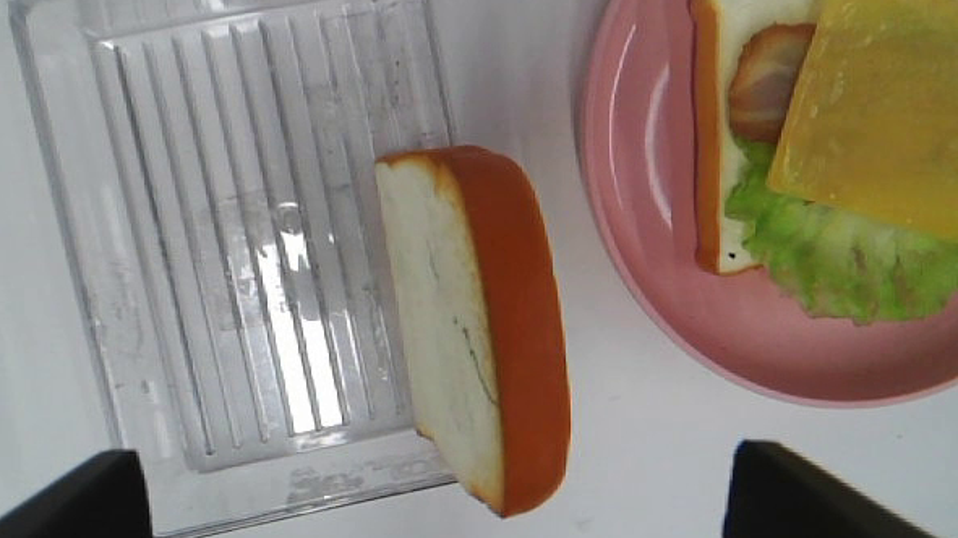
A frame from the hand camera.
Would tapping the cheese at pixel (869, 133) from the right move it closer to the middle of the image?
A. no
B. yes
B
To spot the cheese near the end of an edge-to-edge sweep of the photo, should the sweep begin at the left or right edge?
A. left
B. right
A
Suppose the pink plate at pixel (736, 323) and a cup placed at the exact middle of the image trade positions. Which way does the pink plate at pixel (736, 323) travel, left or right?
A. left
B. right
A
